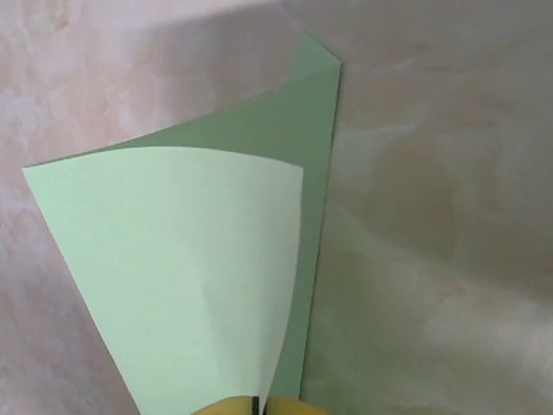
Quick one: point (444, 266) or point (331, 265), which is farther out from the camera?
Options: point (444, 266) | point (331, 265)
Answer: point (331, 265)
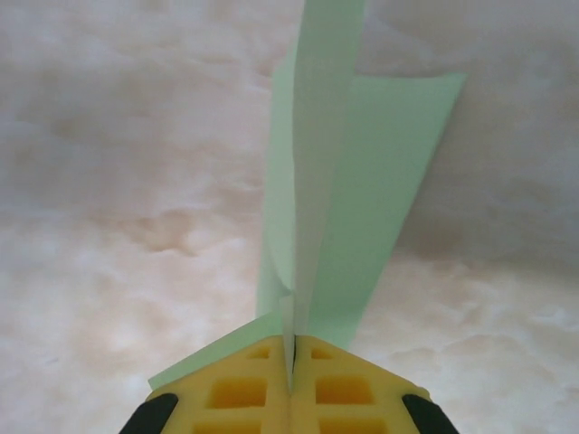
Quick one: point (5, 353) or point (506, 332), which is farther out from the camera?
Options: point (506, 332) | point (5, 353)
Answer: point (5, 353)
